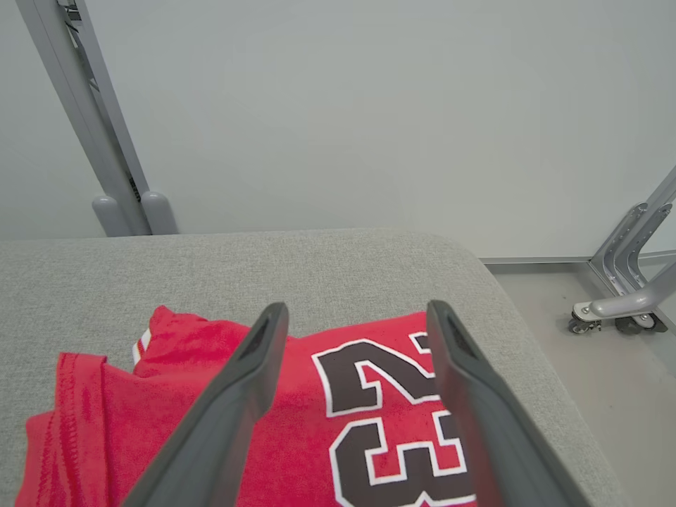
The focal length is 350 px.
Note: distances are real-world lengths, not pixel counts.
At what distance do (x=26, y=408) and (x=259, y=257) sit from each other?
0.593 ft

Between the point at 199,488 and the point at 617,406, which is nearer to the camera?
the point at 199,488

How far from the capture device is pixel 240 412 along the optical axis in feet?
0.228

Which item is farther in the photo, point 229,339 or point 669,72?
point 669,72

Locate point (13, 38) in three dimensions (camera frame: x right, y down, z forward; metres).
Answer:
(-0.368, -0.245, 0.406)

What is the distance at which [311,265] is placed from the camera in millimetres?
307

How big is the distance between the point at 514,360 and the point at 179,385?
23.3 centimetres

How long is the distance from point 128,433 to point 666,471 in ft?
2.590

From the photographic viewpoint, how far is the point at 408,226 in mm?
682

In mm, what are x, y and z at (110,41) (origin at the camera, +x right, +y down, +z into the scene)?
(-269, -252, 433)

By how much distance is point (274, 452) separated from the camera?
0.156m

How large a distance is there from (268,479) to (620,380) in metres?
0.773

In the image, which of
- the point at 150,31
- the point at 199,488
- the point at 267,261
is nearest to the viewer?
the point at 199,488

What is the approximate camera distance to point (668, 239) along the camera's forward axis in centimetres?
75.5

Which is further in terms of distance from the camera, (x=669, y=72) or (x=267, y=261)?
(x=669, y=72)

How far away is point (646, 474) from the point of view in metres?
0.502

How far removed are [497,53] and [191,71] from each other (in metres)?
0.411

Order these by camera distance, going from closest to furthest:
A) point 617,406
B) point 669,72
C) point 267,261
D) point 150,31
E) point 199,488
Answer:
1. point 199,488
2. point 267,261
3. point 150,31
4. point 669,72
5. point 617,406

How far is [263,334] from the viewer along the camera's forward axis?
90 mm

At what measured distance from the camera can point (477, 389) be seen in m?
0.073

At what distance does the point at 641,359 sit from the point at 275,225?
79.5 cm

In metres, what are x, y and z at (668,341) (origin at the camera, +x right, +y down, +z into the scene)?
(0.738, 0.193, 0.710)

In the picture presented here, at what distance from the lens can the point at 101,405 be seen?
143mm
